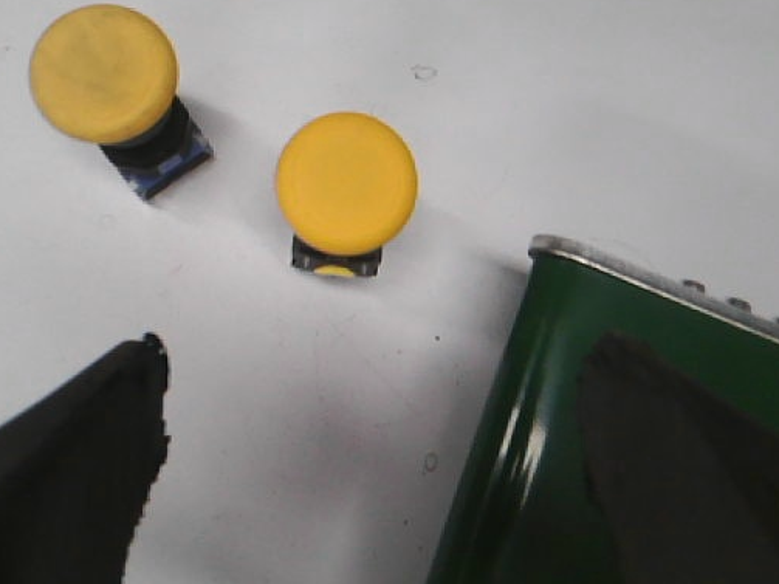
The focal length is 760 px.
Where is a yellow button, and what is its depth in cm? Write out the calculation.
Location: (104, 67)
Edge pixels: (30, 74), (177, 74)
Apparent span = 177 − 30 = 147 px
Real span ≈ 3.7 cm
Distance = focal length × real span ÷ apparent span = 760 × 3.7 ÷ 147 = 19.1 cm
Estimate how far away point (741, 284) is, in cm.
28.2
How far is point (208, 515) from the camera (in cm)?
25.1
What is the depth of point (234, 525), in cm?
25.1
